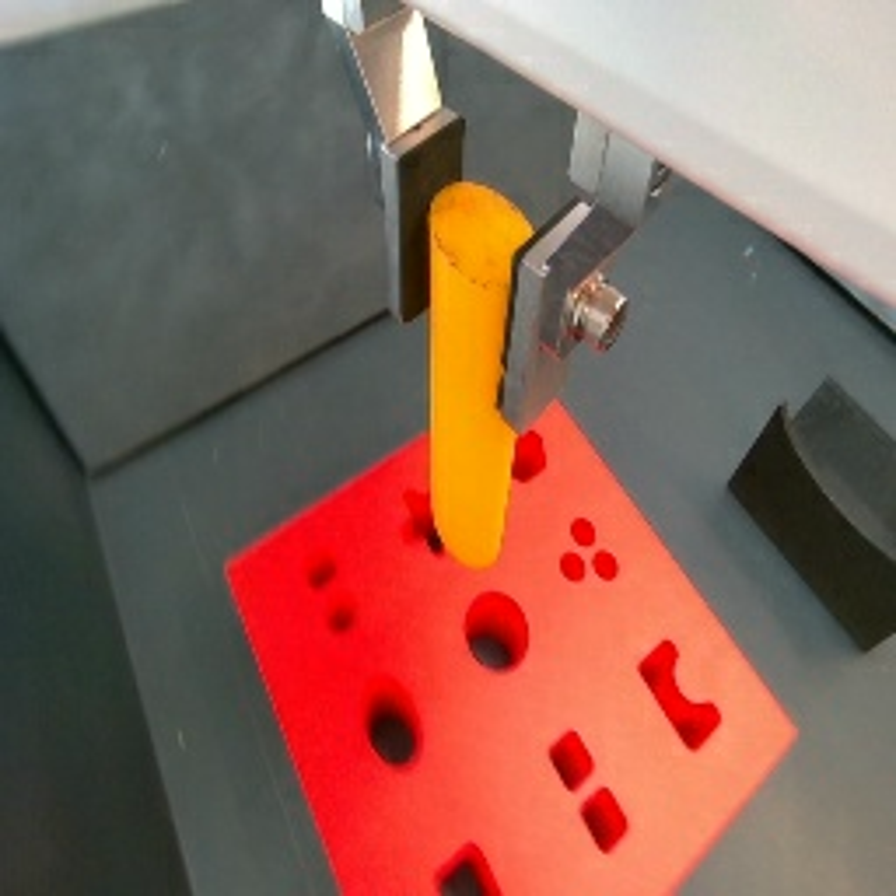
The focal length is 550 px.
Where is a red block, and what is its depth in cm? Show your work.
Location: (568, 715)
Edge pixels: (315, 816), (682, 571)
Span in the image = sqrt((682 - 315)**2 + (816 - 571)**2) = 441 px
True span ~ 23.0 cm
Depth = focal length * true span / span in the image = 550 * 23.0 / 441 = 28.7 cm
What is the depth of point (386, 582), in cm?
31.7
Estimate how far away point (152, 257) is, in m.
0.391
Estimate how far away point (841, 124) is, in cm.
5.7
